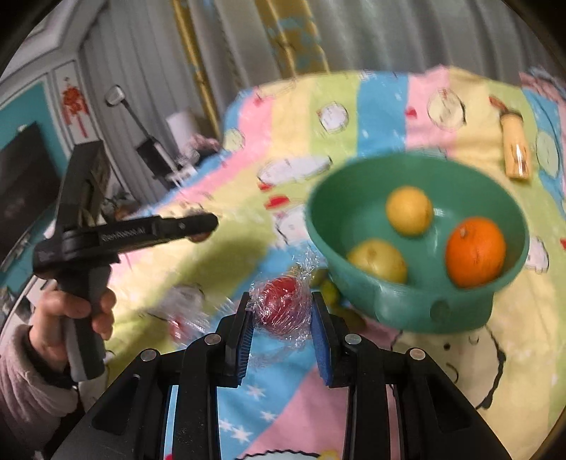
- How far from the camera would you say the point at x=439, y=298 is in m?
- roughly 0.084 m
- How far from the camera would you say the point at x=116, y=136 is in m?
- roughly 1.507 m
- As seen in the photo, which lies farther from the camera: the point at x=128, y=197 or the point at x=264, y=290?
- the point at x=128, y=197
